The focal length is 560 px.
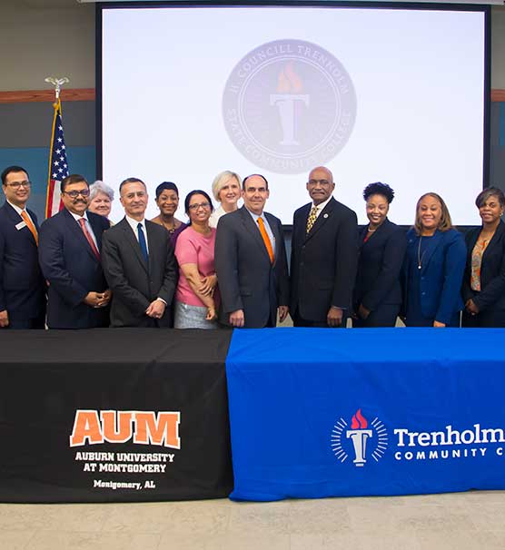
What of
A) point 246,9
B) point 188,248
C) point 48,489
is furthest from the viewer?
point 246,9

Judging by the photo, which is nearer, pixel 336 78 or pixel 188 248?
pixel 188 248

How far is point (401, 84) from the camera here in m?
4.91

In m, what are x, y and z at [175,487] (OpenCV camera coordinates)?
(-0.29, 0.81, 2.13)

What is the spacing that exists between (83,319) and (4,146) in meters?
2.95

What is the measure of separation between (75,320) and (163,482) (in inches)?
44.9

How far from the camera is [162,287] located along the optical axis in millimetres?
2895

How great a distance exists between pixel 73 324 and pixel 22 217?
26.0 inches

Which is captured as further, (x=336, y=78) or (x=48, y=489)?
(x=336, y=78)

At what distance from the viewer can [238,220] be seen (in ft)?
9.53

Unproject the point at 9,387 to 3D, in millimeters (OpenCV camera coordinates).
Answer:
(-910, 424, 2100)

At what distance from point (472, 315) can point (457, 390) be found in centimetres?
126

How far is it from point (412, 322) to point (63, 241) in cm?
195

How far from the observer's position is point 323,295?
3.08m

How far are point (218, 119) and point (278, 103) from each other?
54 centimetres

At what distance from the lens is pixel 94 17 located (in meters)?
5.02

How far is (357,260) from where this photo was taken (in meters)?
3.04

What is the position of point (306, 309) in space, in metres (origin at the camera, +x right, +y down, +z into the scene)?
(0.30, 0.19, 3.11)

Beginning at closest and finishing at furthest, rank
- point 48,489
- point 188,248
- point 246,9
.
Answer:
point 48,489
point 188,248
point 246,9

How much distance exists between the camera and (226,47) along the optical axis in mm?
4859

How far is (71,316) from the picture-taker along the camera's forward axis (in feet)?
9.62

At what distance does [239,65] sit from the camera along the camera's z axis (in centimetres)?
490
